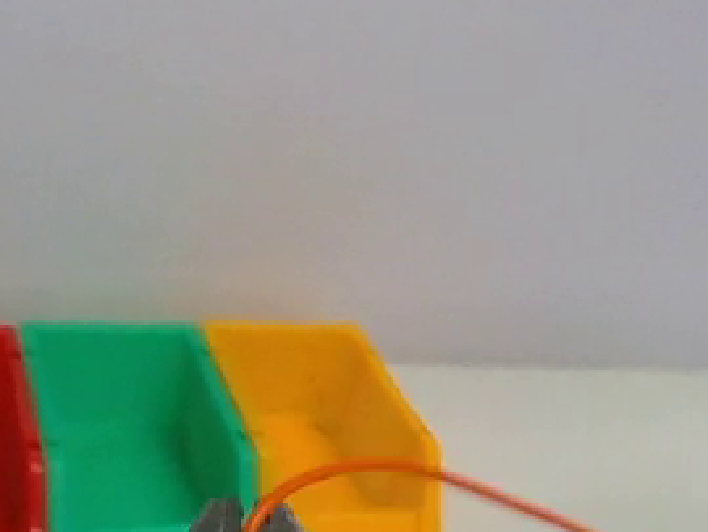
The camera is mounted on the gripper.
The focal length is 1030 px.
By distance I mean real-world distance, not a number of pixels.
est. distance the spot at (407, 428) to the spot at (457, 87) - 25.2 cm.
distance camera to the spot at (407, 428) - 65.7 cm.
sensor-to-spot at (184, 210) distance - 73.7 cm.
